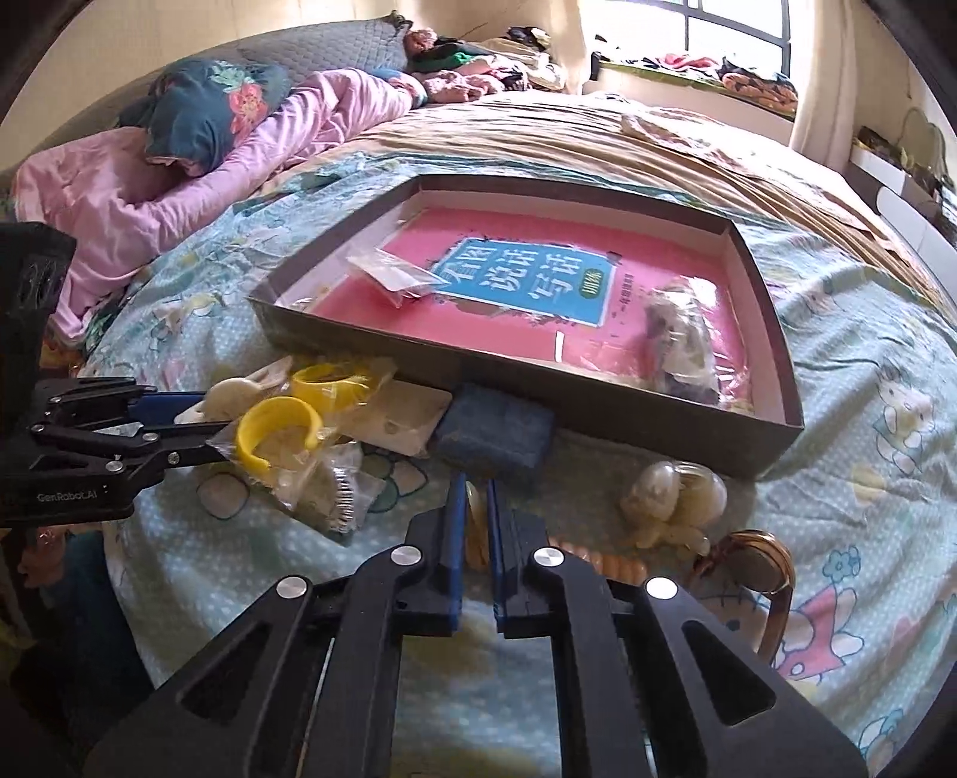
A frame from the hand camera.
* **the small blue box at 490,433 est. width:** 43mm.
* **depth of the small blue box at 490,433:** 140mm.
